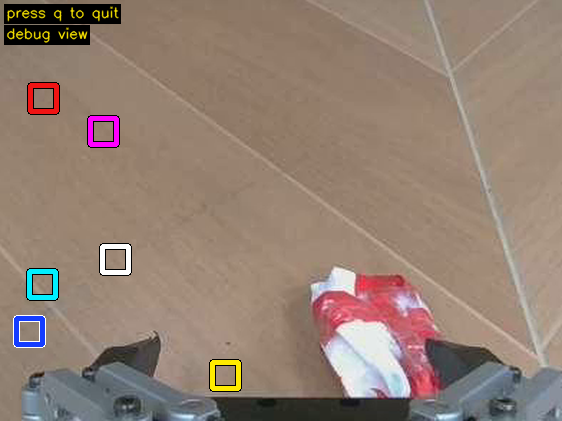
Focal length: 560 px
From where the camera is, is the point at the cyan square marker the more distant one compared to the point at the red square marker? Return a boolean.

False

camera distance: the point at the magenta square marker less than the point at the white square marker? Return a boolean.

False

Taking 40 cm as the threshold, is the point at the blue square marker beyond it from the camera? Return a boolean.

False

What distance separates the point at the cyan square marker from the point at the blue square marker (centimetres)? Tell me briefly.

2.6 cm

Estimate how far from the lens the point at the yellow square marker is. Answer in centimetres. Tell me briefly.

Depth: 25.5 cm.

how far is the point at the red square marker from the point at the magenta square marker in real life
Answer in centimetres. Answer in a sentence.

They're about 5.3 cm apart.

